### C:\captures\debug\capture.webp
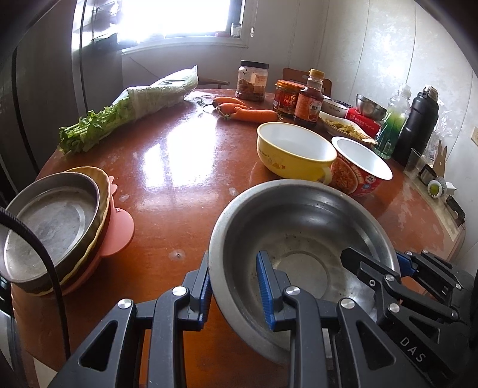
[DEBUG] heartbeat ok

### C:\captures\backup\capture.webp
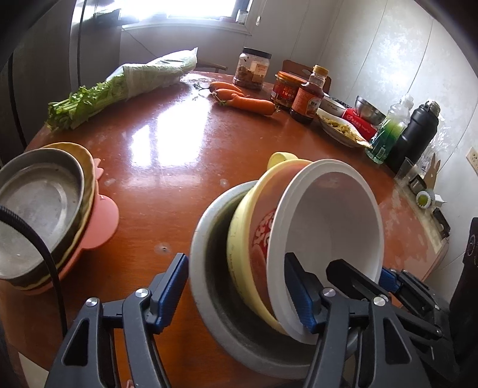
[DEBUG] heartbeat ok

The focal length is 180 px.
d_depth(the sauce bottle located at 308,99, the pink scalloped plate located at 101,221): 9.2 inches
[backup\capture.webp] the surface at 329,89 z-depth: 41.7 inches
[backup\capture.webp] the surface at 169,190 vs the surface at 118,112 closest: The surface at 169,190
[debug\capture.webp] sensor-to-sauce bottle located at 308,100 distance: 13.7 inches
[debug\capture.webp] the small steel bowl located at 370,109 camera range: 15.5 inches
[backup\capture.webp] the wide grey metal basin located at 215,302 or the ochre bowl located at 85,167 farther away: The ochre bowl
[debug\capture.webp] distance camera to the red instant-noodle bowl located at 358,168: 7.6 inches
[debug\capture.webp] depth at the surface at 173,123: 13.2 inches
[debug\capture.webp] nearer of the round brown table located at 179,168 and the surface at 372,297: The surface at 372,297
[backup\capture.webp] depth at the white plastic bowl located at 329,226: 5.3 inches
